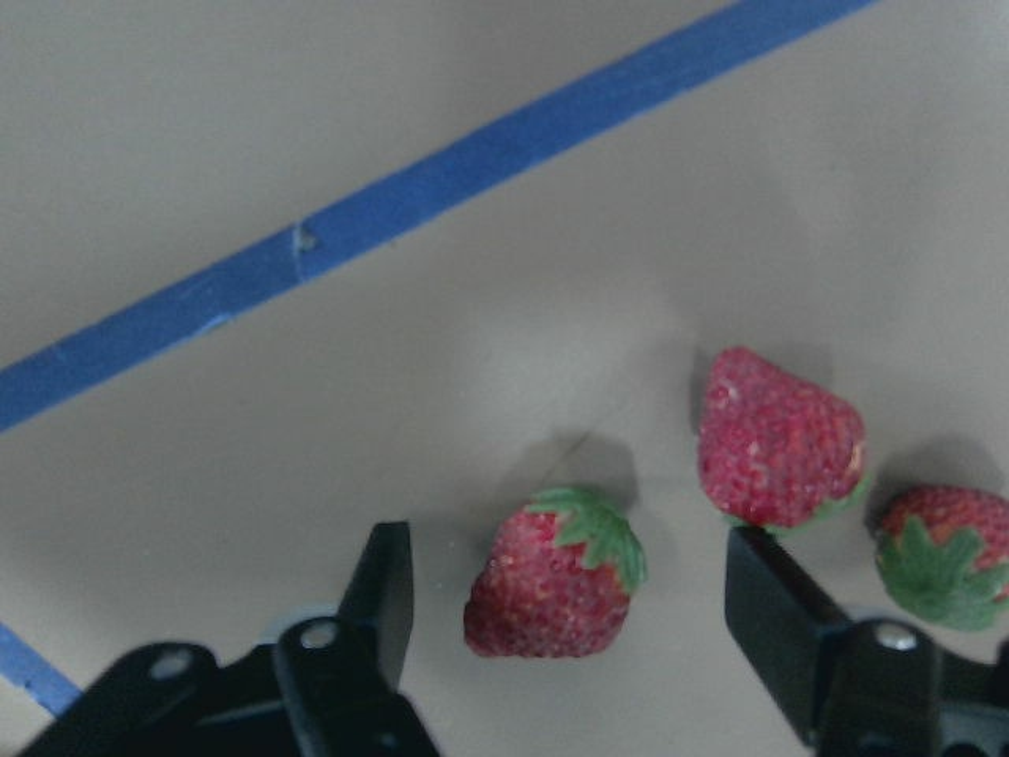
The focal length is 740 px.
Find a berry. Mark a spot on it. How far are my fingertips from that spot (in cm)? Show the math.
Where the fingertips would meet: at (570, 555), depth ≈ 15.9 cm
Berry: at (552, 592), depth ≈ 13.7 cm
Forward = object depth - fingertip depth = 13.7 - 15.9 = -2.2 cm
Right of the fingertips ≈ -0.5 cm
Down from the fingertips ≈ 0.2 cm
Total distance = √(forward² + right² + down²) = √((-2.2)² + (-0.5)² + 0.2²) = 2.3 cm
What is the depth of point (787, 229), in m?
0.139
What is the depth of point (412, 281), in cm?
13.0
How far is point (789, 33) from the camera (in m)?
0.122
